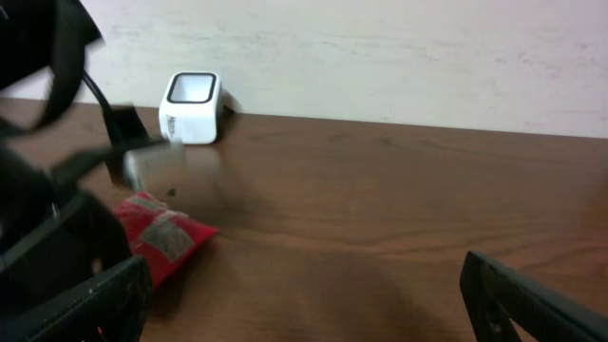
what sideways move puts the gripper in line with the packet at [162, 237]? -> Left by 5.1 in
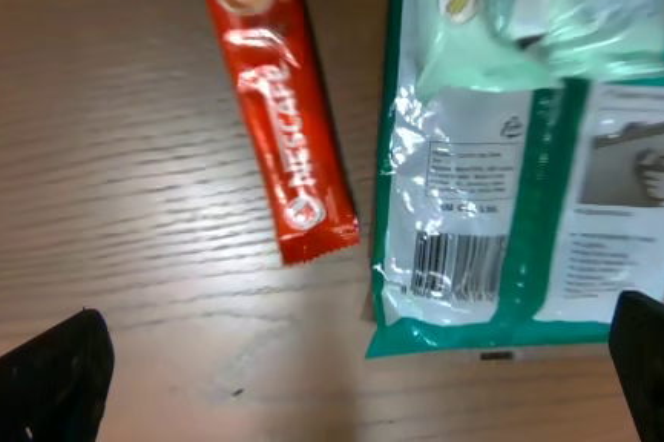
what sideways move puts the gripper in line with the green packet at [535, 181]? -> Right by 2.8 in
